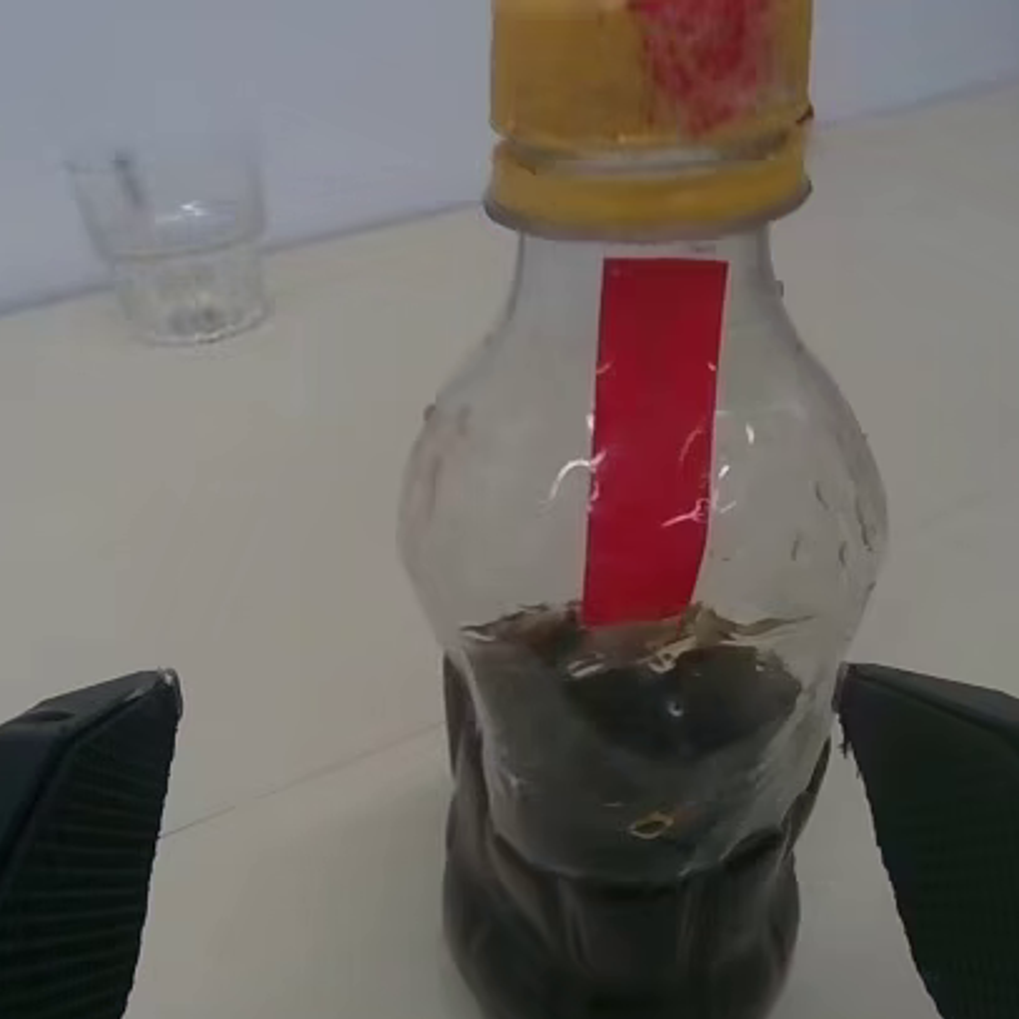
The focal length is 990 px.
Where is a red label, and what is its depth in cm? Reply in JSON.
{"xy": [662, 336], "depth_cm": 9.2}
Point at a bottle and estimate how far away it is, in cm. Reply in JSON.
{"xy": [644, 506], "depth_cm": 10.2}
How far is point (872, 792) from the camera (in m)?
0.10
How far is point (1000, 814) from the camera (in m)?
0.07
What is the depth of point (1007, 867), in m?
0.07
